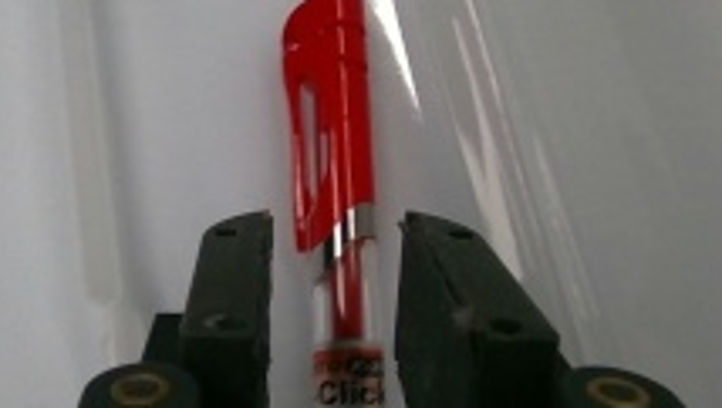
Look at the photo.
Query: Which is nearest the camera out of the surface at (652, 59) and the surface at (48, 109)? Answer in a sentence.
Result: The surface at (48, 109) is in front.
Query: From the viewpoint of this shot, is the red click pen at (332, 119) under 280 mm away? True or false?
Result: true
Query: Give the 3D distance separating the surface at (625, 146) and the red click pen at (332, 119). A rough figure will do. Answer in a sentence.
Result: I get 58 mm.
